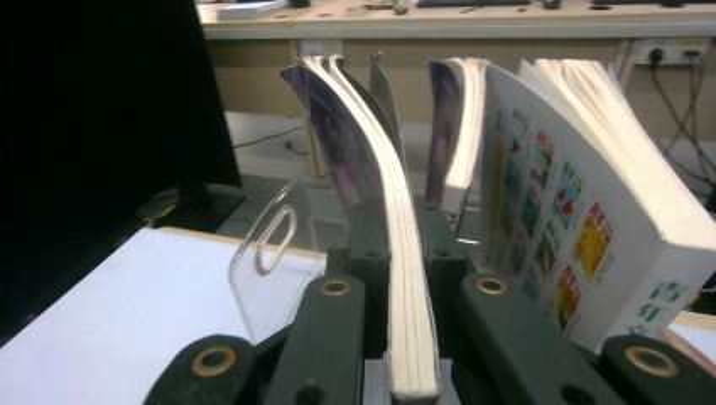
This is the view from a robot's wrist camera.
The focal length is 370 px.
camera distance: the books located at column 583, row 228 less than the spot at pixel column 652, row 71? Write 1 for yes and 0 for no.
1
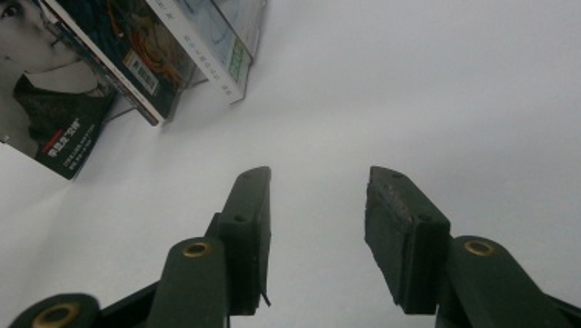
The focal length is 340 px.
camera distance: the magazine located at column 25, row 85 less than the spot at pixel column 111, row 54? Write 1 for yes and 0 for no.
0
